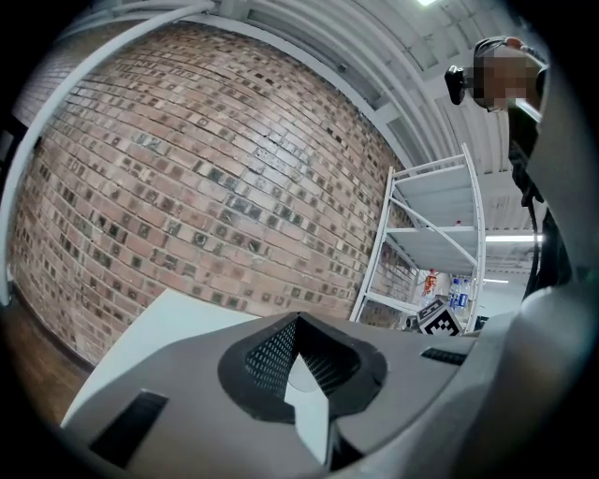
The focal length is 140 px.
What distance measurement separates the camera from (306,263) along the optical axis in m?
0.656

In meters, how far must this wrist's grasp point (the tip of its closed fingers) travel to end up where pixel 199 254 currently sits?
0.504

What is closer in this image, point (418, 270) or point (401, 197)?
point (401, 197)

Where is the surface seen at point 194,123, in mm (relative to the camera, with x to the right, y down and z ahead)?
(-444, -486, 412)

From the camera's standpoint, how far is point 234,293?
0.506 metres

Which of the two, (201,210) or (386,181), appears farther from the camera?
(386,181)

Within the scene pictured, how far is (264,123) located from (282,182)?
1.040ft

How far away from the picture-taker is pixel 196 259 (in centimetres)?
44.4

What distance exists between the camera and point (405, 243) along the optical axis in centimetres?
88.2

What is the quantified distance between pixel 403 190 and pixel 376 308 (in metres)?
0.971

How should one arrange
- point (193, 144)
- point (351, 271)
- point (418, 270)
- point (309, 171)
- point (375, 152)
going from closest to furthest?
point (193, 144), point (309, 171), point (351, 271), point (375, 152), point (418, 270)

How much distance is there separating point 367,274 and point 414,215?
0.453m

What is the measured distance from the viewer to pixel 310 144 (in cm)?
67.4

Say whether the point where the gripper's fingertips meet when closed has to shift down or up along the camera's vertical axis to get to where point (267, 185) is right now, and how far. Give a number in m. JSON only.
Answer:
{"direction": "up", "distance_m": 0.274}

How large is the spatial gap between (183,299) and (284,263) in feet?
1.350

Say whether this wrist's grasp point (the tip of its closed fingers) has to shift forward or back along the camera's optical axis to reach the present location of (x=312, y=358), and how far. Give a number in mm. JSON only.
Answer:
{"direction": "back", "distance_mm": 30}

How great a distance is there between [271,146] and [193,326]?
74.1cm

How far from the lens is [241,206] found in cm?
52.3

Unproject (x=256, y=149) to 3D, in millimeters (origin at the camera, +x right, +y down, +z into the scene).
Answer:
(-186, -389, 546)

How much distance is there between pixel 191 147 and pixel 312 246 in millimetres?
680

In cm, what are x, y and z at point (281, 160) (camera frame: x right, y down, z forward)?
(-8.4, -35.7, 60.0)

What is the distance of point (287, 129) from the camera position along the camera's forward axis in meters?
0.613

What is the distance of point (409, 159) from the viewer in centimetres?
131.4

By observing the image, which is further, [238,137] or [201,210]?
[238,137]

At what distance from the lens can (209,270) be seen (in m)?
0.465

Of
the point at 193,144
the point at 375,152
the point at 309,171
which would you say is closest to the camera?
the point at 193,144

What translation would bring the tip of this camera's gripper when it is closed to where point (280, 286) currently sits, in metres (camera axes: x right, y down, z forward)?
(-0.092, 0.162, 0.485)
